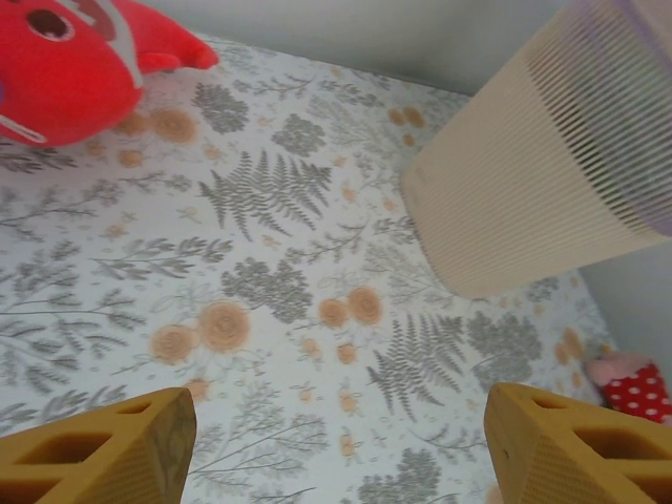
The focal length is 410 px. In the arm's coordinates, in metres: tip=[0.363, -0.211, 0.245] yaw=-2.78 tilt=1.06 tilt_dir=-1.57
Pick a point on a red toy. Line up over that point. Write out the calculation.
Red toy: pixel (76, 57)
Spot straight below the gripper: (152, 457)
Error right in the image ≈ -0.106 m
Error up in the image ≈ 0.218 m
Image right, in the arm's axes = (cos(yaw), sin(yaw)) = (cos(-2.78), sin(-2.78)) = (-0.935, -0.354)
Image up, in the arm's axes = (-sin(yaw), cos(yaw)) = (0.354, -0.935)
Move = error right · image right + error up · image up = -0.106 · (-0.935, -0.354) + 0.218 · (0.354, -0.935) = (0.176, -0.166) m
Target = tip + move = (0.363, -0.211) + (0.176, -0.166) = (0.539, -0.377) m
Distance to move = √(0.176² + (-0.166)²) = 0.242 m
Lined up before moving (within 0.02 m)? 0.242 ≥ 0.02, so no
